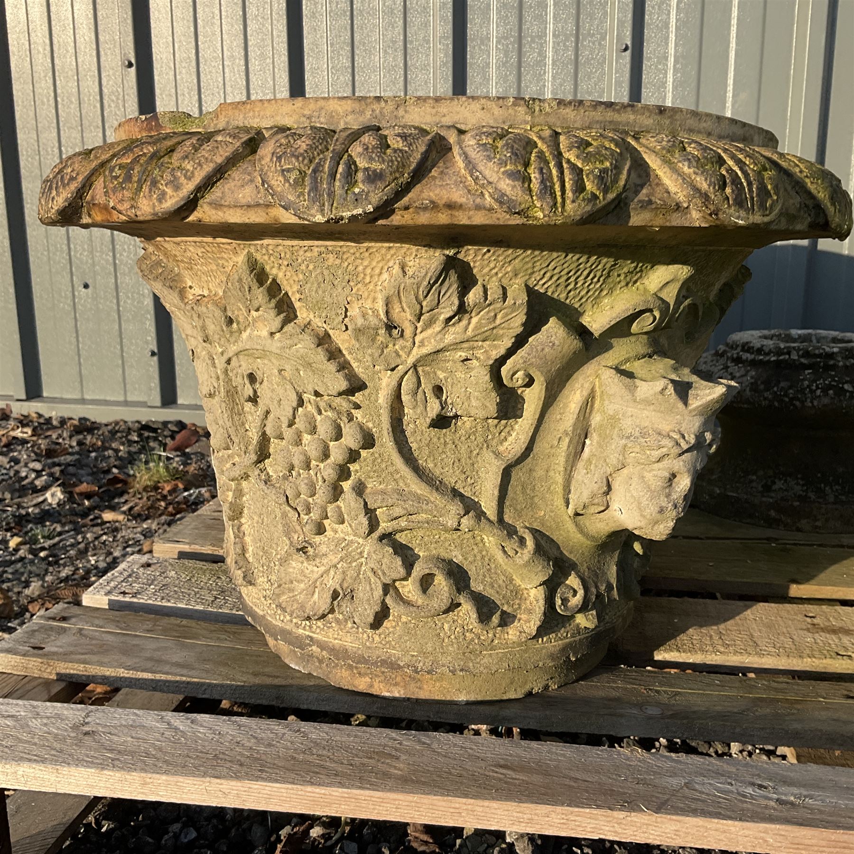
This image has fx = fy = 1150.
| measured depth of the carved face mask @ [645, 448] | 78.6 cm |
| gripper opening for the carved face mask @ [645, 448] | 8.1 cm |
| larger camera distance the carved urn rim @ [446, 175] or the grape cluster carving @ [320, 461] | the grape cluster carving |
